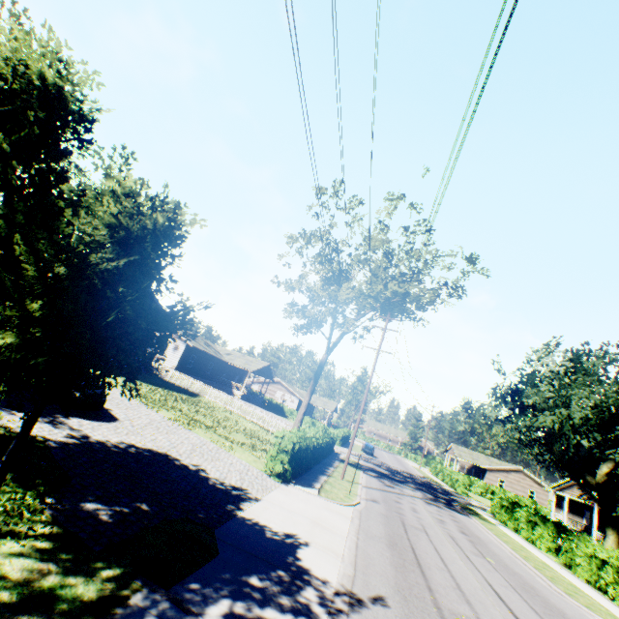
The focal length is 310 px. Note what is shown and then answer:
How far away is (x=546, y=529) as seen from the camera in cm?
2164

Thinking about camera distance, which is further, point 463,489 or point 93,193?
point 463,489

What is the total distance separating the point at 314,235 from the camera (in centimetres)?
2553

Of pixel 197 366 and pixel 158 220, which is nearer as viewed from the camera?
pixel 158 220

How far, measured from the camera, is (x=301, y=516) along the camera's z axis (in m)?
10.8

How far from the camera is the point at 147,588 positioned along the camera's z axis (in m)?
5.01

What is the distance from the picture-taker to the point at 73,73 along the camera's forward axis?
6.73m

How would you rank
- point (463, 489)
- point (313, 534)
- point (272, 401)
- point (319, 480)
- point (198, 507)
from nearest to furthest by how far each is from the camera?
point (198, 507) → point (313, 534) → point (319, 480) → point (463, 489) → point (272, 401)

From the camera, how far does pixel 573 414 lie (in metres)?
19.3

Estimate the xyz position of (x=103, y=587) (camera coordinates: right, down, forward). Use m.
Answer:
(-3.14, 4.23, 4.71)

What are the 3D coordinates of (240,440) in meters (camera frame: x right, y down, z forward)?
(-4.56, 8.64, 20.41)

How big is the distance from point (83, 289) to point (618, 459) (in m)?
23.9

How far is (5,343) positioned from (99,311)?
57.7 inches

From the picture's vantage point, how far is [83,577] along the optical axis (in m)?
4.76

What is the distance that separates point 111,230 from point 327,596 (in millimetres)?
8612

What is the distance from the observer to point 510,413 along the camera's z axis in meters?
23.5

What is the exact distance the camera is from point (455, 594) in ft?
30.4

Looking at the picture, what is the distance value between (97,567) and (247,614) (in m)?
2.62

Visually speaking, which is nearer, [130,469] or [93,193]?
[93,193]

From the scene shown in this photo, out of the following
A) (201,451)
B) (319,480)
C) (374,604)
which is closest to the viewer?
(374,604)

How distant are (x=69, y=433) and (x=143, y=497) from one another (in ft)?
11.7

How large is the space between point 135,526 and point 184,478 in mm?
3560

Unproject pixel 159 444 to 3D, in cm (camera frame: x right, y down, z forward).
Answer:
(-580, 520, 1193)
